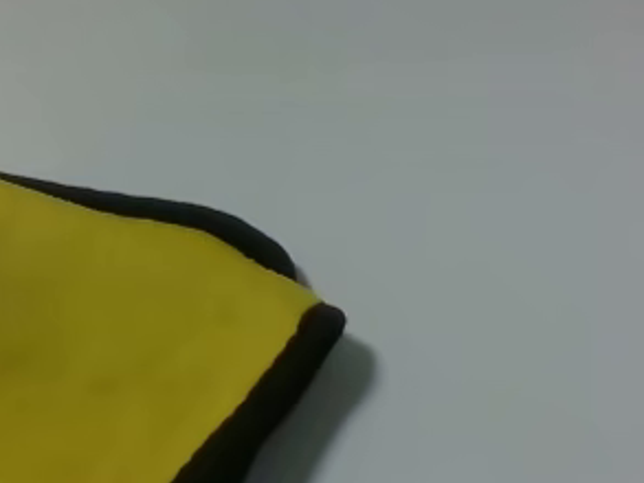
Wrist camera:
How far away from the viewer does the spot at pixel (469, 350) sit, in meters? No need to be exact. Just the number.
0.41
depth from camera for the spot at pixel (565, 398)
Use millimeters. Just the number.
400
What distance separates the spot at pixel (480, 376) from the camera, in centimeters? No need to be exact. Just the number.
41
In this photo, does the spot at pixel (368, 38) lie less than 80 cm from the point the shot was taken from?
Yes.
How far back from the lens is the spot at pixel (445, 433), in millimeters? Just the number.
393
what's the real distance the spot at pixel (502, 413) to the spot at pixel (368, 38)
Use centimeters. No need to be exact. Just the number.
18
